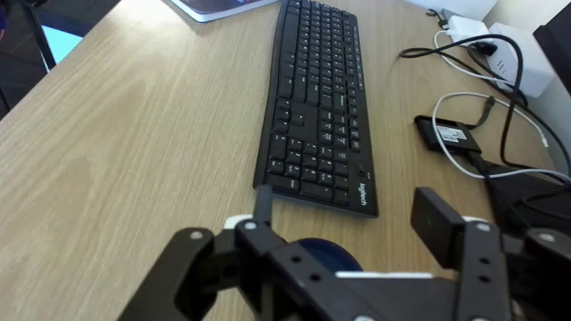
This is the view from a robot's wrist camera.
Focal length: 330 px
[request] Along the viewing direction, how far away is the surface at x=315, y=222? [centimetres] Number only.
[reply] 34.5
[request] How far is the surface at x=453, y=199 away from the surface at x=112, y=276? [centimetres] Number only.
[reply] 39.9
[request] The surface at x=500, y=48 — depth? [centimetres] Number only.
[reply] 70.2
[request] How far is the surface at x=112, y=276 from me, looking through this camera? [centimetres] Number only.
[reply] 26.1
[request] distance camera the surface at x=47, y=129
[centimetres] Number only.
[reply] 31.5
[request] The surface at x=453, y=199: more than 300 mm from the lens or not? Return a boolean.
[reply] true
